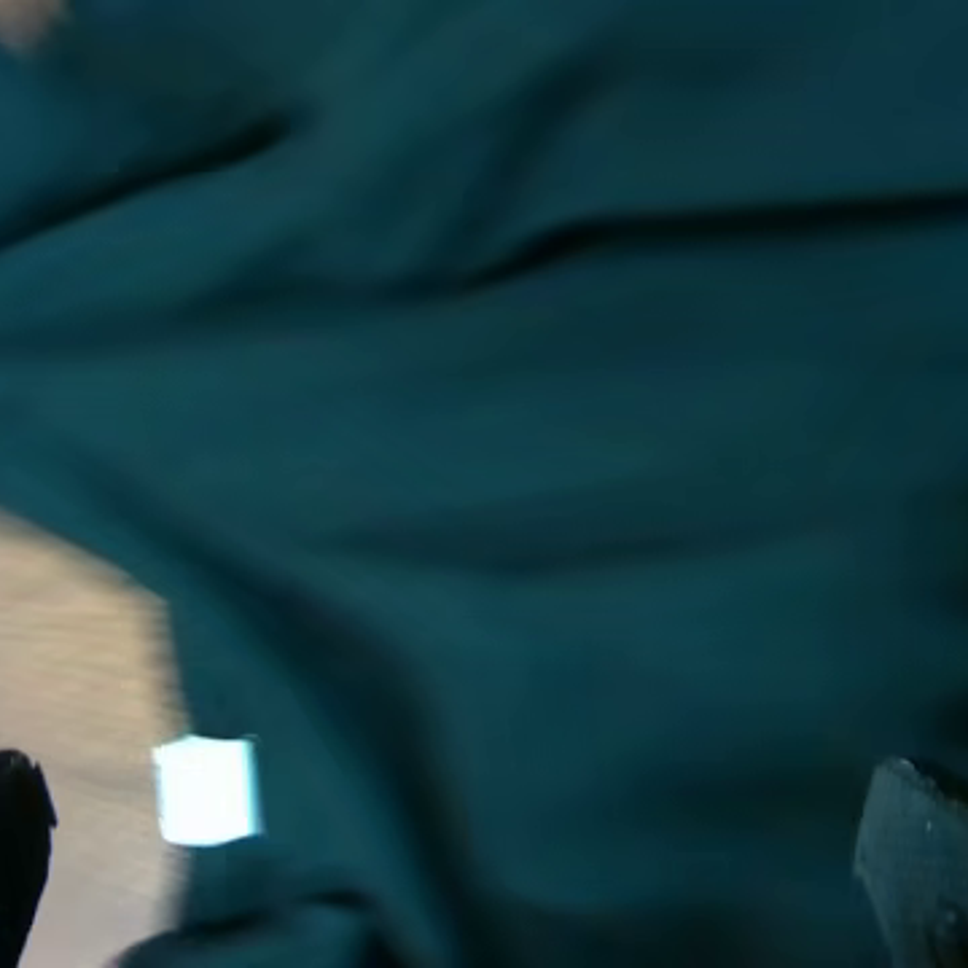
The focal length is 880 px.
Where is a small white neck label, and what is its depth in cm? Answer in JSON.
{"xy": [208, 781], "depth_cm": 24.7}
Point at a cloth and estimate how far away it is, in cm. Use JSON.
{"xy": [657, 375], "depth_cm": 16.8}
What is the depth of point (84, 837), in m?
0.284
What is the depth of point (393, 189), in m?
0.200
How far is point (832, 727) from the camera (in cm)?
15.1
